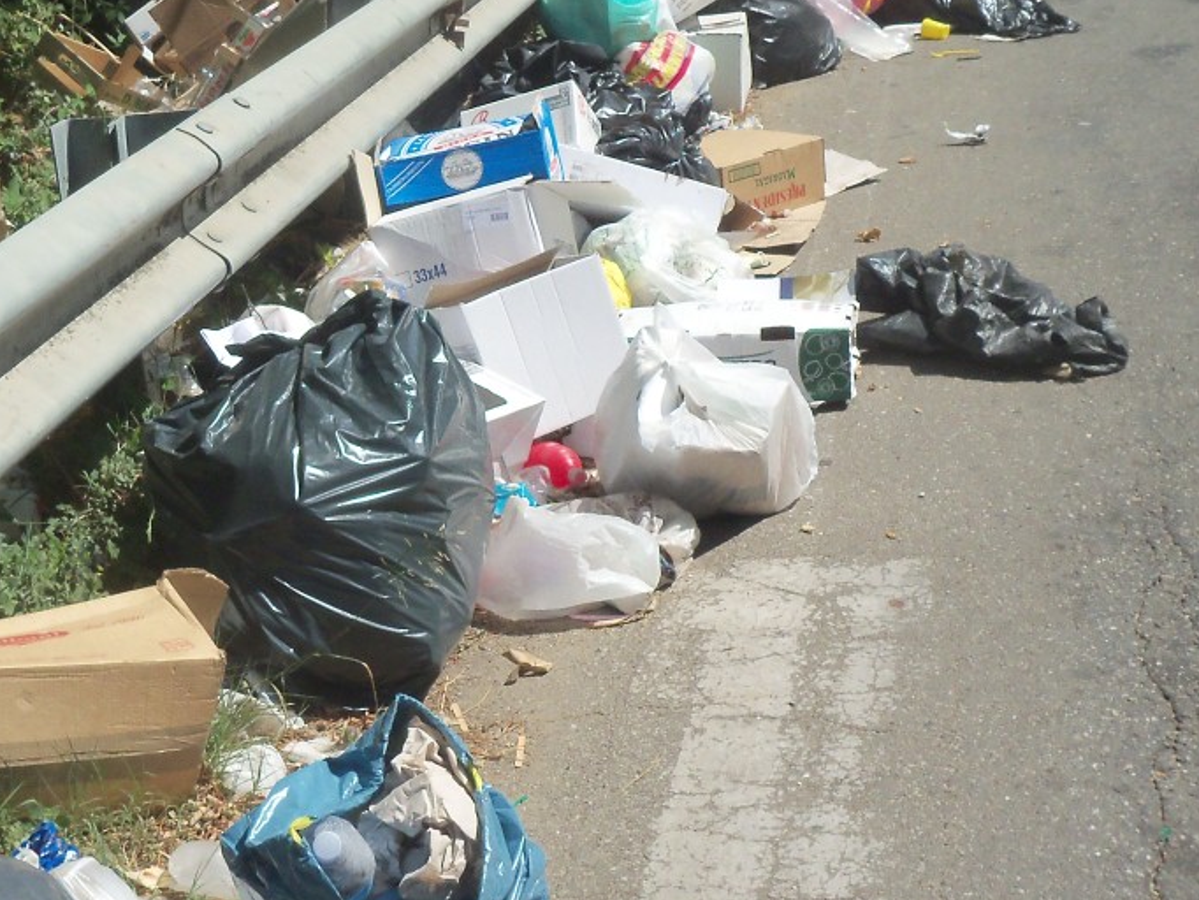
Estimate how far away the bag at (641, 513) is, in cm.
389.0
